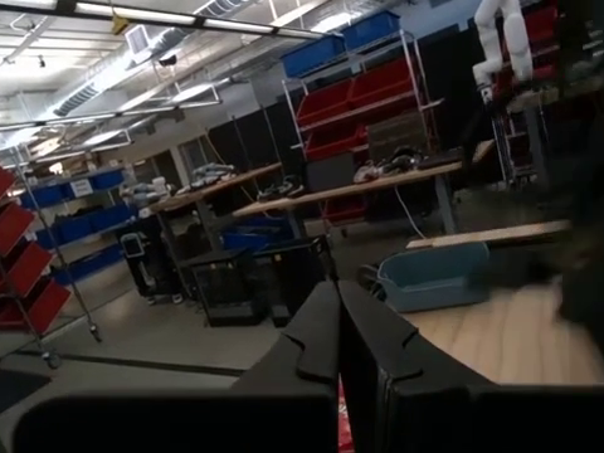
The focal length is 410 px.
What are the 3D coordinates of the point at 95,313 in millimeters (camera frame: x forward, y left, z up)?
(4559, 2361, -996)

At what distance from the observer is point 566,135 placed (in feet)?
8.81

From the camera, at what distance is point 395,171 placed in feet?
8.53

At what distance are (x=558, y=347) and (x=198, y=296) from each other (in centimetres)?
327.7

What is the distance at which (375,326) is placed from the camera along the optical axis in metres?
0.08

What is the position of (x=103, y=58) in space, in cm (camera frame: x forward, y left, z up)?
(461.7, 228.1, 193.2)

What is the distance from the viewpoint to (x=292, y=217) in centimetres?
349.1

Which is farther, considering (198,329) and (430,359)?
(198,329)

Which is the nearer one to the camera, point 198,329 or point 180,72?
point 198,329

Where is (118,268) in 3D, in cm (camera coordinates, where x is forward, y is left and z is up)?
(494.7, 225.7, -51.9)

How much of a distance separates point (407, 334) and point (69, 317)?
505.9 cm

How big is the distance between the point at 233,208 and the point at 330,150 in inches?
42.84

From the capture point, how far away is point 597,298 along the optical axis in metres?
0.19

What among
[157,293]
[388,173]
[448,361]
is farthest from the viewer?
[157,293]

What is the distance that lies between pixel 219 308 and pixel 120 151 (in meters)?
3.04

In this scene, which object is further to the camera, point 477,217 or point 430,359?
point 477,217

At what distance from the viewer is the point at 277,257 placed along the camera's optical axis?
2689mm

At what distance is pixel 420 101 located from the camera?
11.190ft

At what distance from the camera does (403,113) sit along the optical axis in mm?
3435

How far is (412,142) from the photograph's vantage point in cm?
302.4

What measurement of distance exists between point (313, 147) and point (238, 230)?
1.02m

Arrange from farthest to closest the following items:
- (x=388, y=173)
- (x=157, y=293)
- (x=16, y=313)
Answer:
(x=157, y=293)
(x=16, y=313)
(x=388, y=173)

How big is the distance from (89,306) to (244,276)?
259.4 centimetres
